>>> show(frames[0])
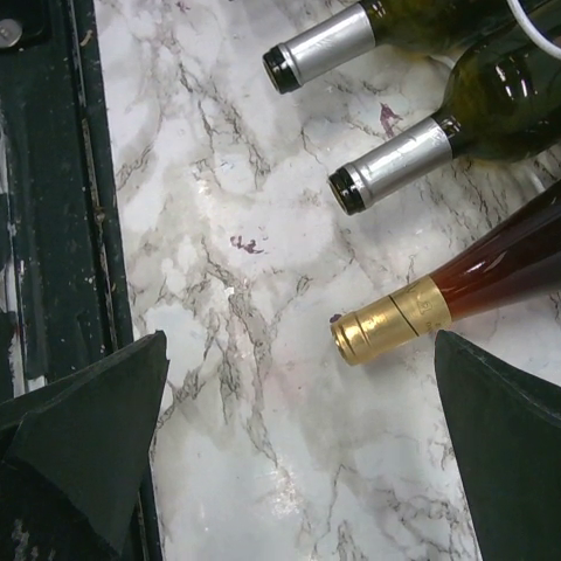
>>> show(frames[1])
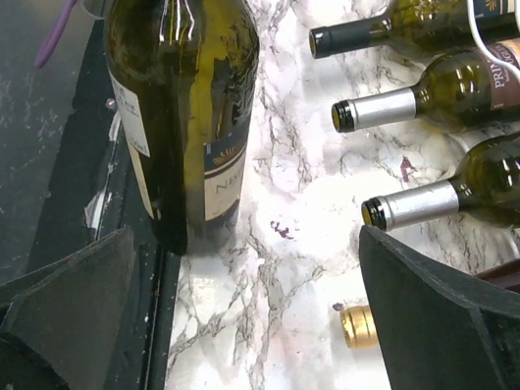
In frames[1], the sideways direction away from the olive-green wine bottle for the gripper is right.
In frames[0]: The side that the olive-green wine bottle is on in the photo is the right.
